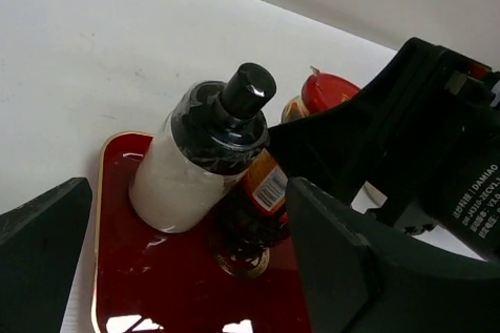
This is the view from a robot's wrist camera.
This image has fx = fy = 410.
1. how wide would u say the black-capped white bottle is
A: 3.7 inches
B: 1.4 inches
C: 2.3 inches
C
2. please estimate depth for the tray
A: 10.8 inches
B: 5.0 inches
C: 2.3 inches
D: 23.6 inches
A
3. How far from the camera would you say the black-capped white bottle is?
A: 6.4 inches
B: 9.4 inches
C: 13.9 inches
B
